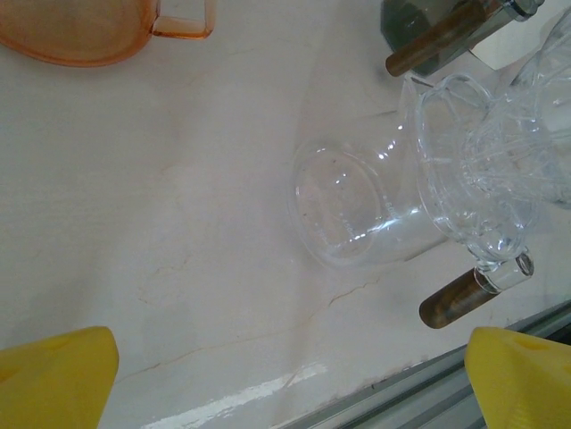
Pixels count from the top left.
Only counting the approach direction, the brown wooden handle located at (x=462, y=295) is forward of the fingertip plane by 11 cm.
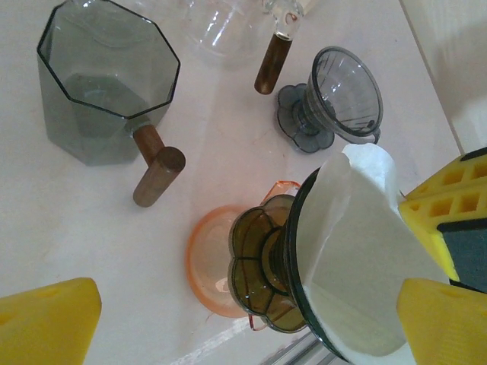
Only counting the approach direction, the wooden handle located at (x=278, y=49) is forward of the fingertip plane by 25 cm.
